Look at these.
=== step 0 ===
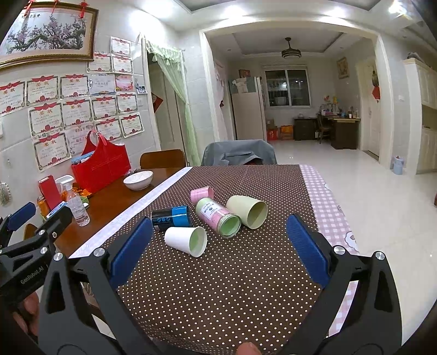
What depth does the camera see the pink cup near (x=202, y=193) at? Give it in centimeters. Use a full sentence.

The pink cup near (x=202, y=193) appears at a camera distance of 55.5 cm.

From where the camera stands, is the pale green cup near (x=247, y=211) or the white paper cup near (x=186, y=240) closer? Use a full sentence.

Of the pale green cup near (x=247, y=211) and the white paper cup near (x=186, y=240), the camera is closer to the white paper cup.

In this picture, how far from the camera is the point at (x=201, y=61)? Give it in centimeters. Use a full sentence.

From the look of it, the point at (x=201, y=61) is 219.0 cm from the camera.

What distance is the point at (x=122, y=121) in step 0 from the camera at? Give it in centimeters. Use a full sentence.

Seen from the camera, the point at (x=122, y=121) in step 0 lies at a depth of 125.9 cm.

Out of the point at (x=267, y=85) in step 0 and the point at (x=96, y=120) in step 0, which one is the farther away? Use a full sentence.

Of the point at (x=267, y=85) in step 0 and the point at (x=96, y=120) in step 0, the more distant from the viewpoint is the point at (x=267, y=85) in step 0.

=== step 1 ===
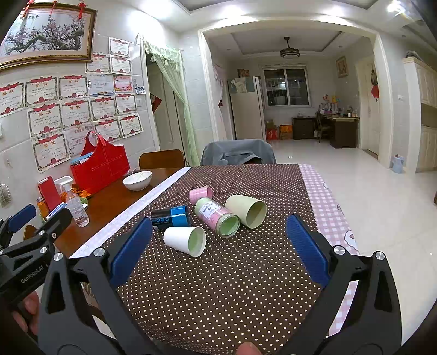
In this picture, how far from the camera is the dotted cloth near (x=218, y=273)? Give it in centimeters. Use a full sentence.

In camera coordinates, the dotted cloth near (x=218, y=273) has a depth of 30.0 cm.

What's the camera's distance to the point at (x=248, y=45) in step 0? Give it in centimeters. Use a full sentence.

From the lens, the point at (x=248, y=45) in step 0 is about 324.8 cm away.

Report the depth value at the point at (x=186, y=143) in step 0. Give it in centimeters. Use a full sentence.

The distance between the camera and the point at (x=186, y=143) in step 0 comes out to 261.4 cm.

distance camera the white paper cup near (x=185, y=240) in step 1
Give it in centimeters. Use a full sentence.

The white paper cup near (x=185, y=240) in step 1 has a depth from the camera of 33.3 cm.

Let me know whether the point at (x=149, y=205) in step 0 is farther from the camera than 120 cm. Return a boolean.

False

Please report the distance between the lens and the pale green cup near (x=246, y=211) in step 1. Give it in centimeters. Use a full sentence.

Measured from the camera, the pale green cup near (x=246, y=211) in step 1 is 39.8 cm away.

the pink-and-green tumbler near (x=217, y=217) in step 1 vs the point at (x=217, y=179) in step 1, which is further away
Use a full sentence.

Seen from the camera, of the pink-and-green tumbler near (x=217, y=217) in step 1 and the point at (x=217, y=179) in step 1 the further one is the point at (x=217, y=179) in step 1.

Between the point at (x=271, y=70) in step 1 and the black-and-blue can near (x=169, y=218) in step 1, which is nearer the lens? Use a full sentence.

The nearer to the camera, of the black-and-blue can near (x=169, y=218) in step 1 and the point at (x=271, y=70) in step 1, is the black-and-blue can near (x=169, y=218) in step 1.

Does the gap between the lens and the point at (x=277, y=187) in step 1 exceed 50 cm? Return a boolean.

True

